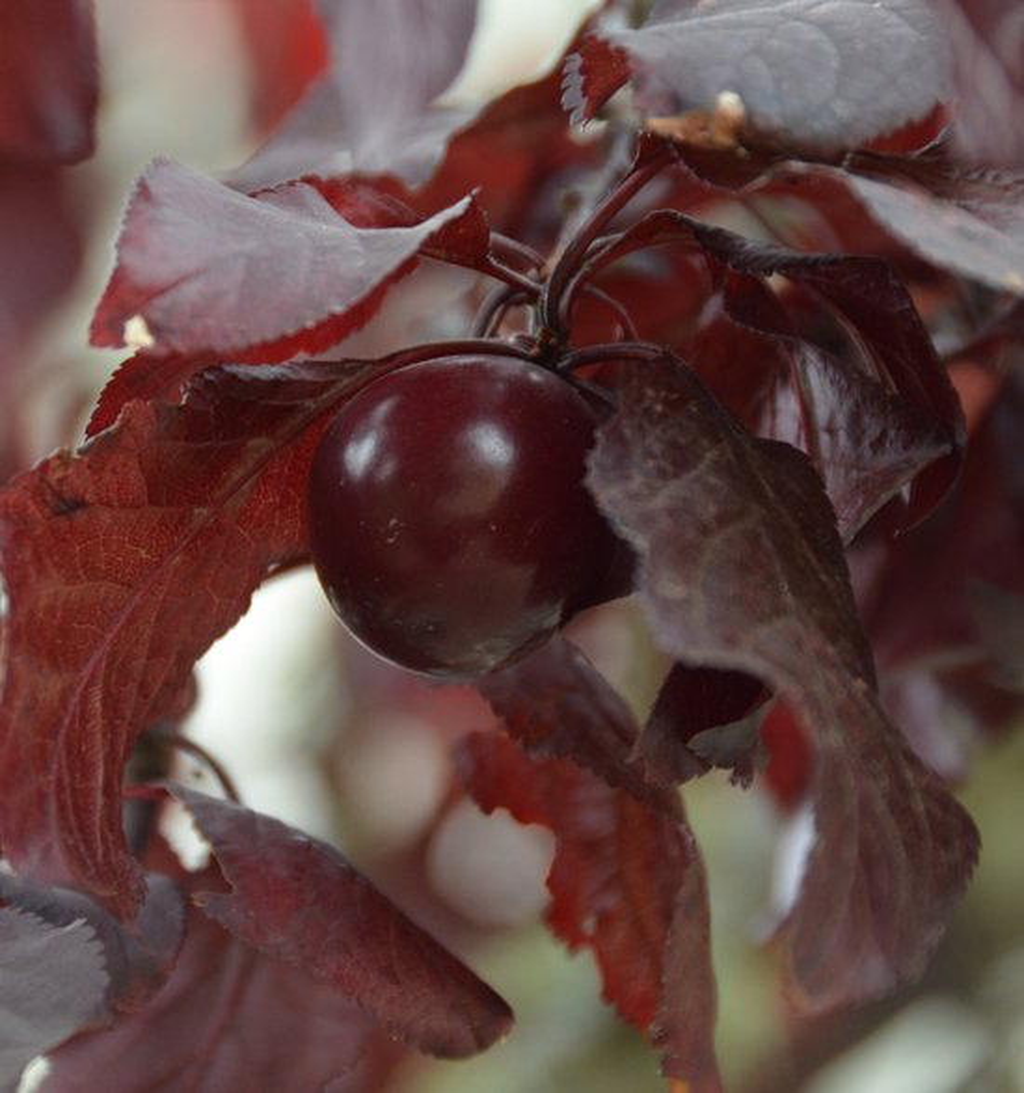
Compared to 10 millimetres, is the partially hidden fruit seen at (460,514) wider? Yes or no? Yes.
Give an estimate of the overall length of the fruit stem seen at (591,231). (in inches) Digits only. 0.7
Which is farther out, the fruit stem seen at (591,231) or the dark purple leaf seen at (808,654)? fruit stem
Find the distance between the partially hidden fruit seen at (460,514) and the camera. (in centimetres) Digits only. 21.4
